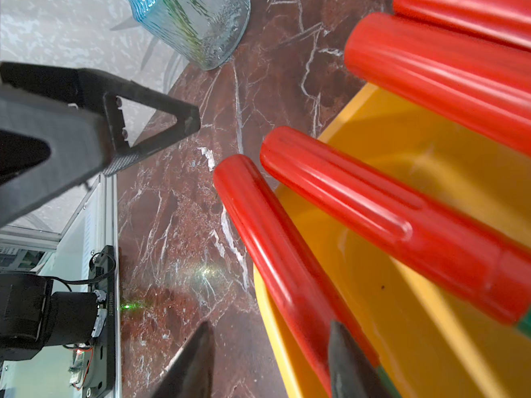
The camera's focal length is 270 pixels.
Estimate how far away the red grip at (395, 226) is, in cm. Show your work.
Actual size ≈ 2.4 cm
Opposite edges: (382, 249), (416, 191)
Size in pixels = sqrt((416 - 382)^2 + (249 - 191)^2) = 67 px
Distance = focal length * actual size / size in pixels = 270 * 2.4 / 67 = 9.7 cm
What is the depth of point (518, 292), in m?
0.079
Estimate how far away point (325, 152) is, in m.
0.122
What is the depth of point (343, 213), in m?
0.113
